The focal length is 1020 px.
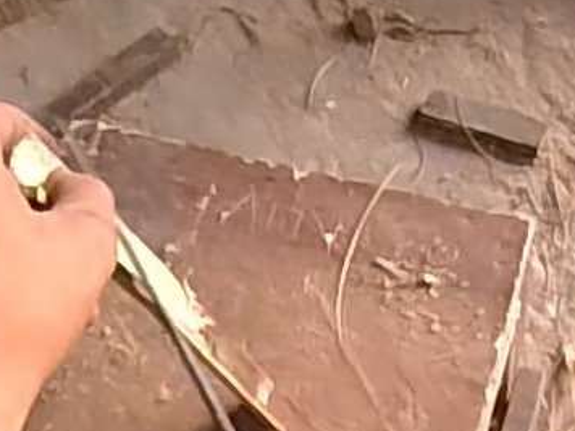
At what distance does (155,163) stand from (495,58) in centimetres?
42.6

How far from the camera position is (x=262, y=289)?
627 millimetres

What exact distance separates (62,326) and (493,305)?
0.334 m

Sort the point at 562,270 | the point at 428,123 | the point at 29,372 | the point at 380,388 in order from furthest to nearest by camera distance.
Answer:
the point at 428,123 > the point at 562,270 > the point at 380,388 > the point at 29,372

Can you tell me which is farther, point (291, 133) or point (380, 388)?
point (291, 133)

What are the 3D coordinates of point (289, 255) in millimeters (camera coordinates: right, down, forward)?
(2, 25, 636)

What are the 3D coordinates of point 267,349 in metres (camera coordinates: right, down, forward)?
(-0.011, 0.079, 0.603)

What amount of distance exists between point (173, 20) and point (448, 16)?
28.1cm

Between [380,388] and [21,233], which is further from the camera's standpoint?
[380,388]

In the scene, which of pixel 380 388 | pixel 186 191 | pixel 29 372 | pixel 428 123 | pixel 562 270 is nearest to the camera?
pixel 29 372

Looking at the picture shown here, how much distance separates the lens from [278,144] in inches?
37.81

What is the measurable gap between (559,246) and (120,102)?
0.439 m

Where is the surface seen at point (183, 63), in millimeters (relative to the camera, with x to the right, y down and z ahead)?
(-101, -150, 1031)

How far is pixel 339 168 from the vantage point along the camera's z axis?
3.051ft

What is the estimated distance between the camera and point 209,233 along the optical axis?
2.143 feet

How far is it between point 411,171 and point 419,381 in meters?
0.360

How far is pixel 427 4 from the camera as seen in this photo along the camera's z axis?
3.379ft

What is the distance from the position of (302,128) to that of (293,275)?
1.174ft

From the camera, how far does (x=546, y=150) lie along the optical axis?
89.6 cm

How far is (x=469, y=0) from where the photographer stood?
102.7 cm

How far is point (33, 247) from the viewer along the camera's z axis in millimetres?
320

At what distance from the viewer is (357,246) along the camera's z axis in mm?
631

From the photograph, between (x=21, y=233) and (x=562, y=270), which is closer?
(x=21, y=233)
